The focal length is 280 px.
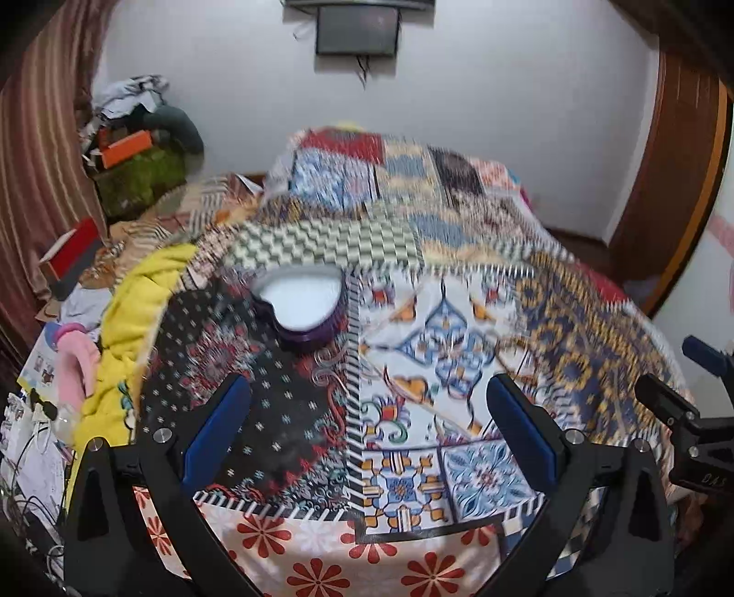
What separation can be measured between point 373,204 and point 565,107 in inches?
62.46

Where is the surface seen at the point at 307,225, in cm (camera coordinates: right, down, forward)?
(-8.7, -10.1, 39.0)

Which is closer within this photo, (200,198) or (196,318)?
(196,318)

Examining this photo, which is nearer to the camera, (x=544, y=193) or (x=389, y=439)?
(x=389, y=439)

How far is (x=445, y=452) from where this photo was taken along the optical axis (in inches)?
7.37

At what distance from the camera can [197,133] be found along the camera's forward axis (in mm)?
1189

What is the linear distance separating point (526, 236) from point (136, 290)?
0.797 metres

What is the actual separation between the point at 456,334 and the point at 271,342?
191 mm

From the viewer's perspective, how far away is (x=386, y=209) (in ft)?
1.734

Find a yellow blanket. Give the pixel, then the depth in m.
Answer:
(137, 312), 0.318 m

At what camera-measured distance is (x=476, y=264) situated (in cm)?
34.4

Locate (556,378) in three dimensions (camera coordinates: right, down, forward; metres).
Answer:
(0.184, 0.080, 0.223)

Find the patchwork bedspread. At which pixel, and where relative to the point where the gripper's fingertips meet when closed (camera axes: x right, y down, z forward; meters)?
(458, 285), offset (0.104, -0.047, 0.179)

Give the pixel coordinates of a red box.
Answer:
(69, 256)

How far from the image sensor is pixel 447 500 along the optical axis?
15.2cm

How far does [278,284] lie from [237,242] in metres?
0.116

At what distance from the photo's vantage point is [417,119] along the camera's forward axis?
128.1 centimetres

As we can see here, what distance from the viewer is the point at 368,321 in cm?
29.0

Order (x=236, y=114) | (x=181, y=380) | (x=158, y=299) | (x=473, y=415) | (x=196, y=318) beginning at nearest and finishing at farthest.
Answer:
(x=473, y=415) < (x=181, y=380) < (x=196, y=318) < (x=158, y=299) < (x=236, y=114)

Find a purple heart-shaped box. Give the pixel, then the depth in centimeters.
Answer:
(301, 307), 25.9 centimeters

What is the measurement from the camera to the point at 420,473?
0.172m
